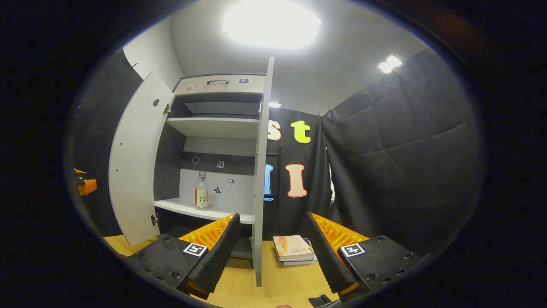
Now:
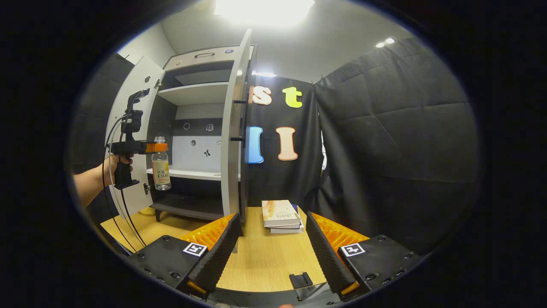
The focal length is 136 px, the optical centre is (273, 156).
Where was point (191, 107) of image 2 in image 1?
[201, 139]
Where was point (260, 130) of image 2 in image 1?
[270, 168]
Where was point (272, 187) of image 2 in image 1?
[282, 224]
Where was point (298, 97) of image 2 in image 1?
[306, 132]
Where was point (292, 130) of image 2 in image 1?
[301, 167]
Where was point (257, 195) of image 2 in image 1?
[269, 232]
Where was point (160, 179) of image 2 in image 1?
moved
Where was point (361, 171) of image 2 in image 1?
[370, 204]
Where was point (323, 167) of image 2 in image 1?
[331, 203]
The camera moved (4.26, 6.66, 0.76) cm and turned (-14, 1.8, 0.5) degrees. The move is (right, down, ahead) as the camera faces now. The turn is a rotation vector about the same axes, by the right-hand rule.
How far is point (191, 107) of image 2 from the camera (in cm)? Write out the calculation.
Match in image 1: (201, 139)
Lens distortion: too large to triangulate
Depth by eye ≈ 71.1 cm
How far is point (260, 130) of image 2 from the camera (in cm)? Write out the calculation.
Match in image 1: (270, 168)
Lens distortion: small
With the camera's turn undone = (270, 168) rotated by (14, -1.8, -0.5) degrees = (266, 135)
Shift in x = 266 - 260 = 6 px, too small to triangulate
Depth by eye ≈ 97.4 cm
